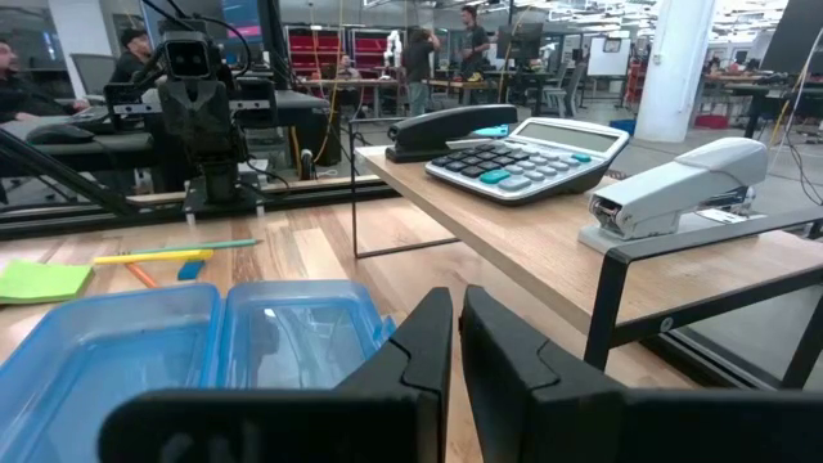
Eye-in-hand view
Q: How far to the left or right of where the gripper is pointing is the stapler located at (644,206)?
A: The off-center distance of the stapler located at (644,206) from the gripper centerline is 117 mm to the right.
